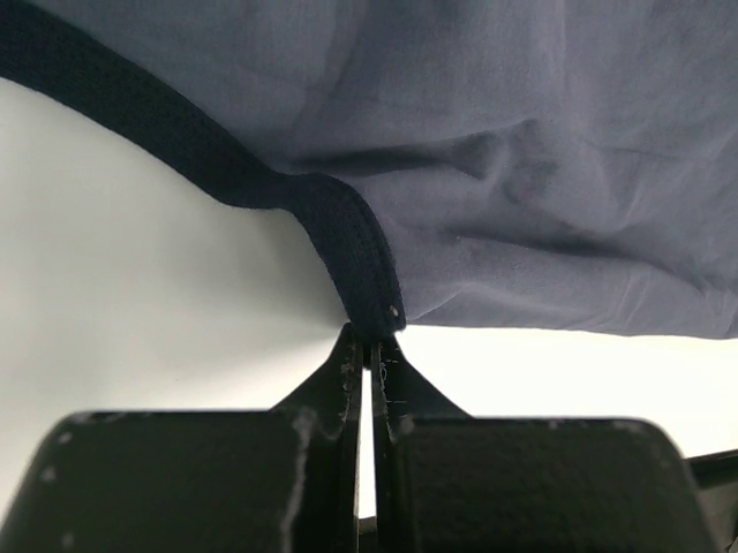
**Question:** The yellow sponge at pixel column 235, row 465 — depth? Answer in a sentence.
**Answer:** No yellow sponge in view, so I can't say.

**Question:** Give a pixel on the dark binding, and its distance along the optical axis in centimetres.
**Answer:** column 346, row 249, 13.3 cm

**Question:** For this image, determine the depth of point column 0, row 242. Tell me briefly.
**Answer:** About 10.9 cm.

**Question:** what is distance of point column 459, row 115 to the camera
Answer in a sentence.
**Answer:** That's 14.2 cm.

